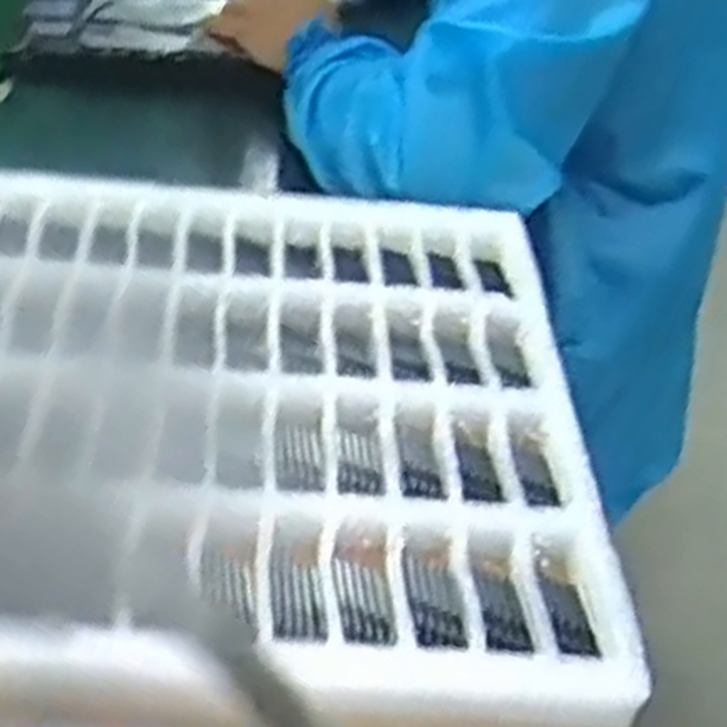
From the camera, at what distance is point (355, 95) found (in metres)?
0.824

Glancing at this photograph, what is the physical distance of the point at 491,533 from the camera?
0.457 meters

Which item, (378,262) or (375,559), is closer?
(375,559)

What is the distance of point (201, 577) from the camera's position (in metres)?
0.420

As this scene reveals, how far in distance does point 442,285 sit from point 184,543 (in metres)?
0.217

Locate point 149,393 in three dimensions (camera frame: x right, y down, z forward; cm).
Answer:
(-9.2, 1.3, 49.4)

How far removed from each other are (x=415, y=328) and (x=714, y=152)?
1.291ft

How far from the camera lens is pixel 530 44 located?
0.742m

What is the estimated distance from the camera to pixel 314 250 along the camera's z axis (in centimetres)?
60.8

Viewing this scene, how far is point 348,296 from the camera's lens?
0.566 meters

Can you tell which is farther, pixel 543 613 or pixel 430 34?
pixel 430 34

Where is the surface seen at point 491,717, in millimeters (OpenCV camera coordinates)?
(44, 123, 398)

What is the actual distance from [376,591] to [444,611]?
0.026 metres

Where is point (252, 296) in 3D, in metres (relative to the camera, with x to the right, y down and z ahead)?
(-0.054, -0.032, 0.565)

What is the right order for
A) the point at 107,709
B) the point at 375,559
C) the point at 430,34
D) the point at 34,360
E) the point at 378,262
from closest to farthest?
the point at 107,709 → the point at 375,559 → the point at 34,360 → the point at 378,262 → the point at 430,34

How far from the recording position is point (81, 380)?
50.0cm

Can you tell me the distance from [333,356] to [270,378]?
3.1 cm

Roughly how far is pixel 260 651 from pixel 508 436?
163 mm

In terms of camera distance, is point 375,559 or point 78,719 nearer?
point 78,719

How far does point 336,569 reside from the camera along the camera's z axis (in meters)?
0.428

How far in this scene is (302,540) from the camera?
17.29 inches

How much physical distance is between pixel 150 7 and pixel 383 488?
62.4 cm

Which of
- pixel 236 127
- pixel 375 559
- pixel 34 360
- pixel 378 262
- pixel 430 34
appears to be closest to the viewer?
pixel 375 559
